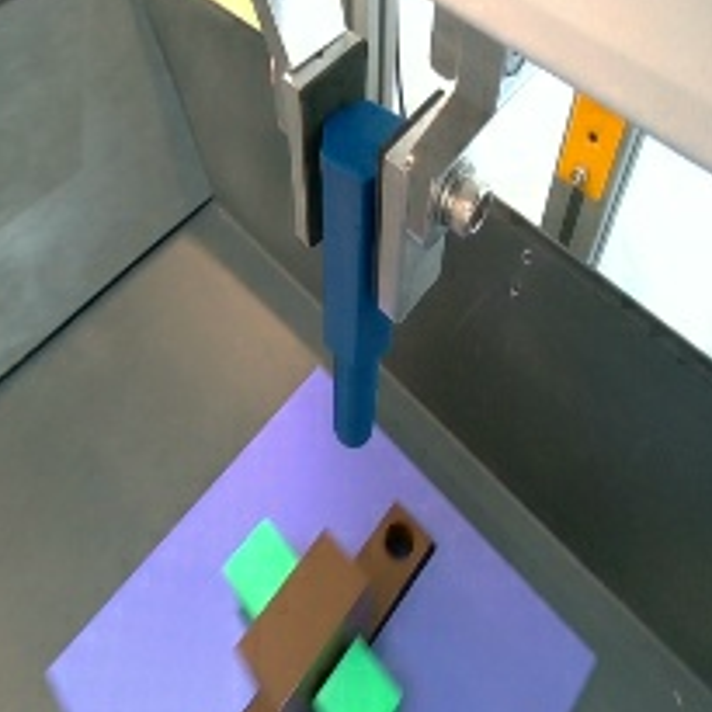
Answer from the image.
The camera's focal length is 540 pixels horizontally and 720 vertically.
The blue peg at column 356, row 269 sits 14.6 cm from the camera.
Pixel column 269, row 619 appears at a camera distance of 24.7 cm.
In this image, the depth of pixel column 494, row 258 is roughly 36.6 cm.
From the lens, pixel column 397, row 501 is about 35.0 cm away.
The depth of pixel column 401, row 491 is 36.3 cm.
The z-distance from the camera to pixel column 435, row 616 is 32.6 cm.
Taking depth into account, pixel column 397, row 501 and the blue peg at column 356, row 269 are 22.3 cm apart.
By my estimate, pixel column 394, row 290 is 13.8 cm from the camera.
